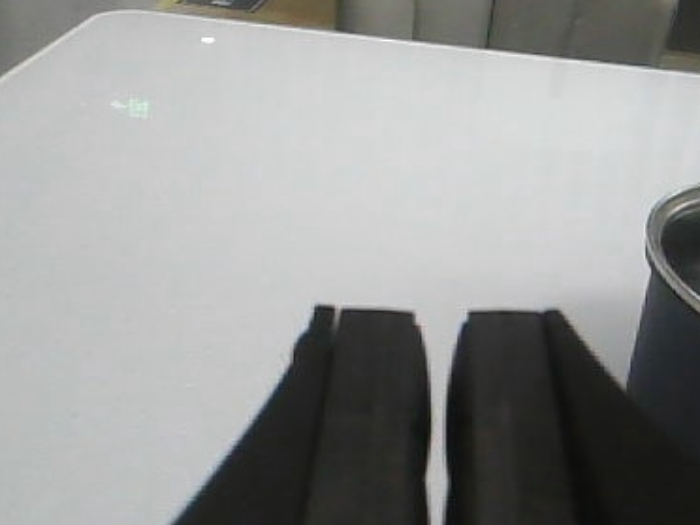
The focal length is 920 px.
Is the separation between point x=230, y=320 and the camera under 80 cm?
yes
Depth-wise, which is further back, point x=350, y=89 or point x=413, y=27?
point x=413, y=27
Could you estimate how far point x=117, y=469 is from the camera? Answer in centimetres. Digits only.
38
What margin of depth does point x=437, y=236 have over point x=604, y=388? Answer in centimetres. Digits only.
46
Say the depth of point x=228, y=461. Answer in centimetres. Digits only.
9
